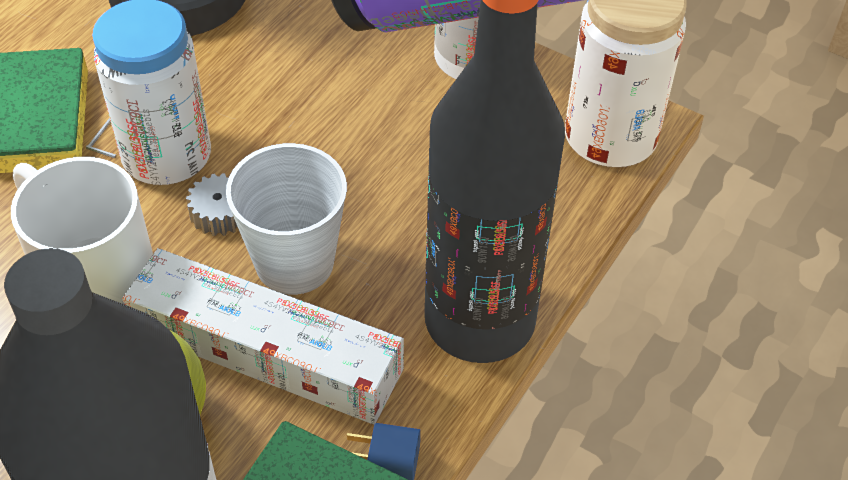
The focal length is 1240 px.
the jar at pixel 152,91 camera range	82.8 centimetres.
the box at pixel 271,335 camera range	78.3 centimetres.
pixel 59,69 camera range	94.5 centimetres.
pixel 136,90 camera range	82.5 centimetres.
the mug at pixel 83,218 camera range	85.4 centimetres.
the gear at pixel 211,206 camera range	87.4 centimetres.
